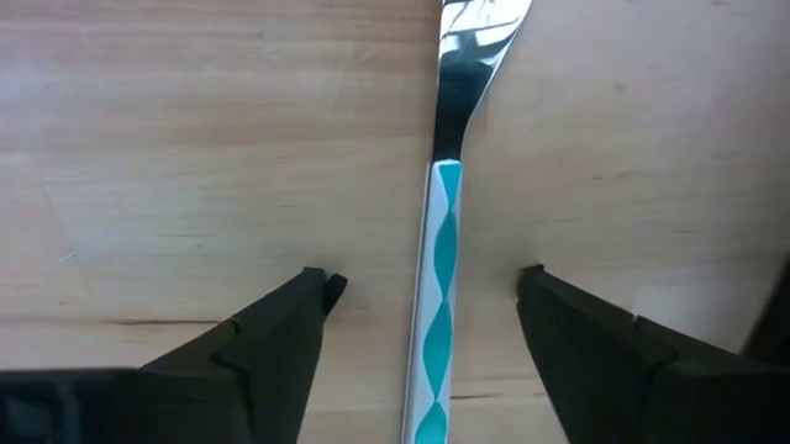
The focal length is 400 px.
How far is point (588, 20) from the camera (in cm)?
7.8
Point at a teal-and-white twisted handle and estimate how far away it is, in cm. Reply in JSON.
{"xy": [426, 424], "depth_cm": 12.6}
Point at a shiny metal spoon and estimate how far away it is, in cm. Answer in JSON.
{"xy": [482, 22], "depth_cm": 7.7}
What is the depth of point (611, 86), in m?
0.084
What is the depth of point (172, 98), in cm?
8.3
